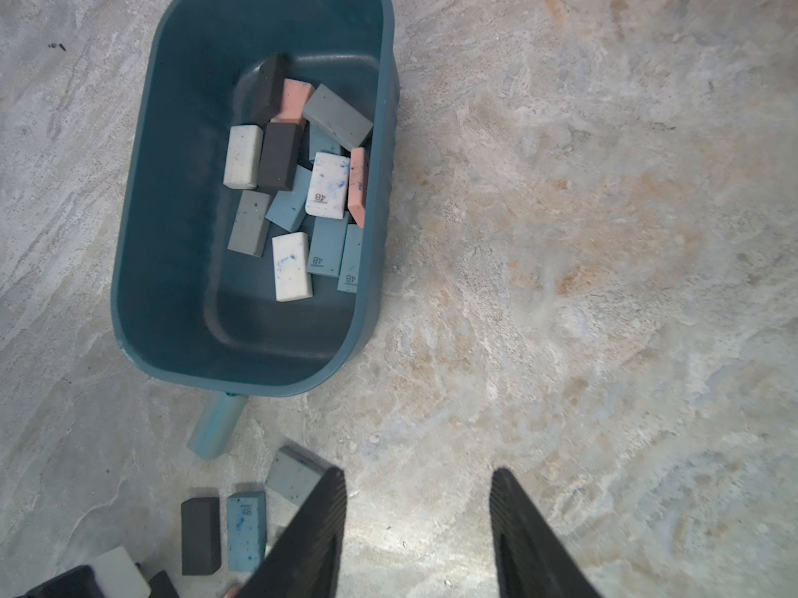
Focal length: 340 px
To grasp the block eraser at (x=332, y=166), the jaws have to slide left.
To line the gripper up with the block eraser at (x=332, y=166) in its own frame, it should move 0.064 m to the left and 0.054 m up.
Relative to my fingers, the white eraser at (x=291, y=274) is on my left.
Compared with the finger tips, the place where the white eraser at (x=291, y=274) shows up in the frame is higher.
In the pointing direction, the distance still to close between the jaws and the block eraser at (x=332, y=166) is 0.190 m.
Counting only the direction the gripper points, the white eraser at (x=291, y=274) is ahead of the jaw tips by 0.159 m.
